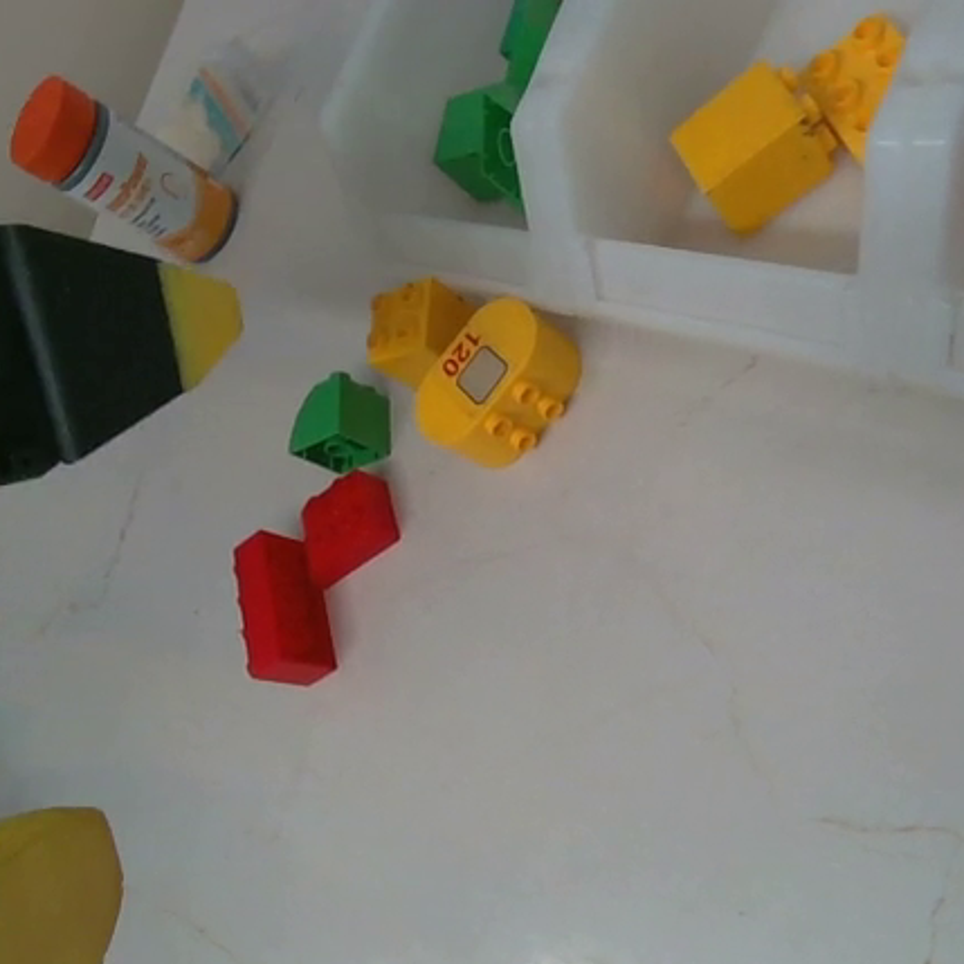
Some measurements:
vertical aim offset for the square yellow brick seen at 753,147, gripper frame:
5.8 cm up.
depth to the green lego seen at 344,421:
37.3 cm.
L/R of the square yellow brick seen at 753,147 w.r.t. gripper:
Right.
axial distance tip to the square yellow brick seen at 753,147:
23.9 cm.
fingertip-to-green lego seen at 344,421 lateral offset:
8.7 cm to the left.
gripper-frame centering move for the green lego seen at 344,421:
8.7 cm to the left, 5.1 cm down.
